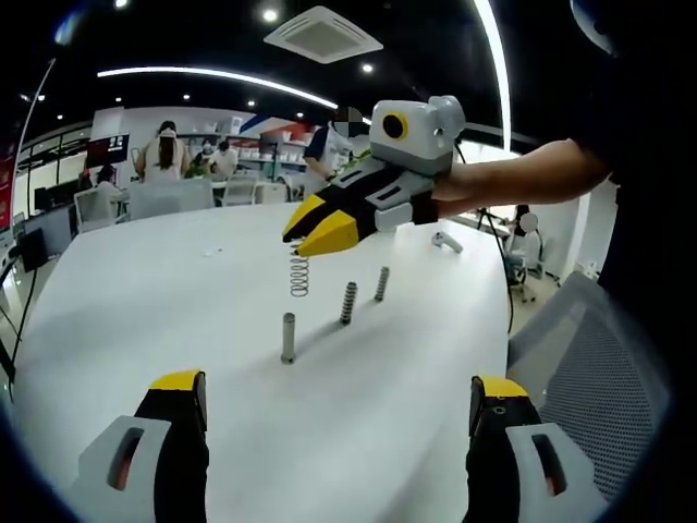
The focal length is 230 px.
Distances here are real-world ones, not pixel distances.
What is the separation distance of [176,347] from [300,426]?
0.165 m

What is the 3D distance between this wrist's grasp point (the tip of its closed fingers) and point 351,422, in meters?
0.087

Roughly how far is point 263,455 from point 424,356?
209 millimetres

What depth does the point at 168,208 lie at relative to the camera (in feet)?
2.697

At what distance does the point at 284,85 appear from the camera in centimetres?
322.8

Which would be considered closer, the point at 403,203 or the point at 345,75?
the point at 403,203

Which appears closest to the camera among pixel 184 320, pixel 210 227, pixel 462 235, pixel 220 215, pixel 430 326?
pixel 184 320

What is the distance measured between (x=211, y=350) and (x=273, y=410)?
0.336ft

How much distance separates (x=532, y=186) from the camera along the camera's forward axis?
0.194 metres

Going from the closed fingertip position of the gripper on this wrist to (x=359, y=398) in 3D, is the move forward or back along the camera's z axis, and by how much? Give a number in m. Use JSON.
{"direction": "forward", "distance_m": 0.077}

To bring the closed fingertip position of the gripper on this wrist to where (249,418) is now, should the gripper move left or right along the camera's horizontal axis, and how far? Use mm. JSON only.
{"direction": "left", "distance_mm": 82}

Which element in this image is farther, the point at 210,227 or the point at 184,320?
the point at 210,227

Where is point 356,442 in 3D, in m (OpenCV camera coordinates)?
(0.010, 0.138, 0.147)

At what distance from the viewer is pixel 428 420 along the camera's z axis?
6.73 inches

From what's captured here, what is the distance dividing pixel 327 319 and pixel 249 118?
542.7 cm

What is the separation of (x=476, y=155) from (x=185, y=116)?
248.57 inches

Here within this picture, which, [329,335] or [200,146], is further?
[200,146]

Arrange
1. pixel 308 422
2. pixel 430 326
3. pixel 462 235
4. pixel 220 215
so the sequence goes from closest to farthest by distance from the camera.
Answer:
pixel 308 422, pixel 430 326, pixel 220 215, pixel 462 235

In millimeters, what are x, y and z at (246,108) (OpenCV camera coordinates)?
(-2142, -3550, 3780)

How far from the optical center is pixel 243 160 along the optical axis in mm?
4111

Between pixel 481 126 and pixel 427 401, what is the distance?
5.382 meters

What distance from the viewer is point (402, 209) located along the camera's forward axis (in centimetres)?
17.8

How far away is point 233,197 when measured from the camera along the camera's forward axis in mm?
2712

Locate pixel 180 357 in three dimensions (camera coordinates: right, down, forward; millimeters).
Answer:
(-176, 93, 188)

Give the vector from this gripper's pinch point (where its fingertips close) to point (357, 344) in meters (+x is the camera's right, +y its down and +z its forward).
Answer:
(0.012, 0.030, 0.150)

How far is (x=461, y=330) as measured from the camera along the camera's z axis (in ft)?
1.032

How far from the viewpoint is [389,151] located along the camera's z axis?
19.7 cm
